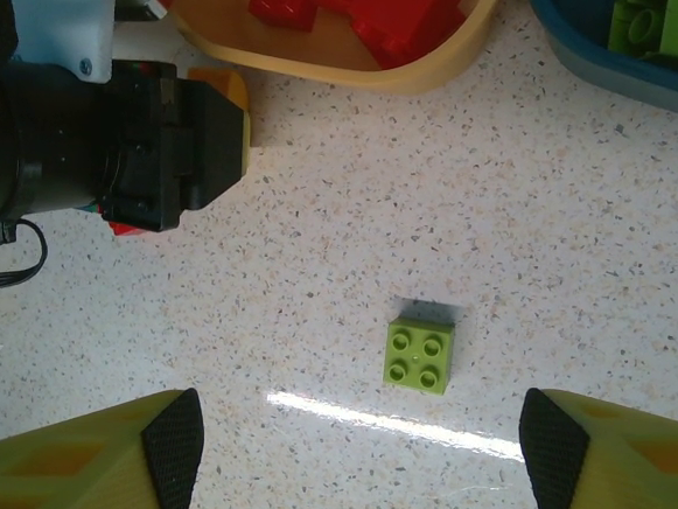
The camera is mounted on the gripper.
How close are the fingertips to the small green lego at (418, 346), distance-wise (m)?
0.141 meters
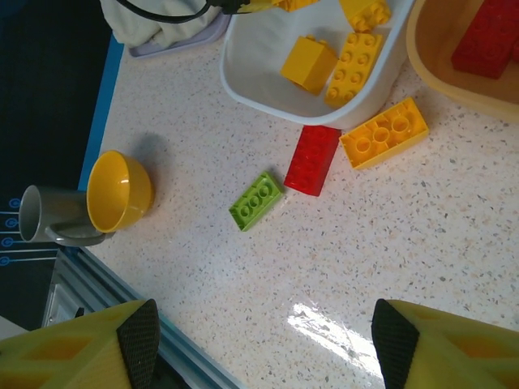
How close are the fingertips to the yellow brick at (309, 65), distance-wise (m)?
0.249 meters
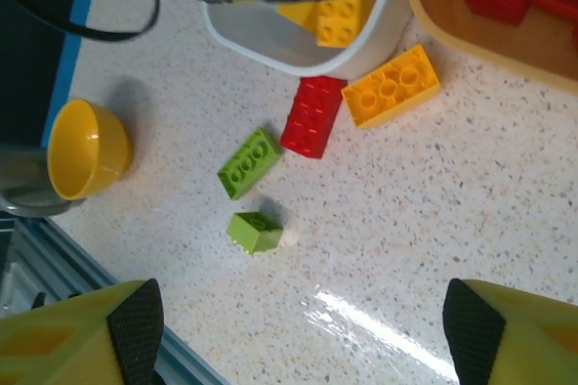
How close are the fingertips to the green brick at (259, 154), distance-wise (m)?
0.259 meters
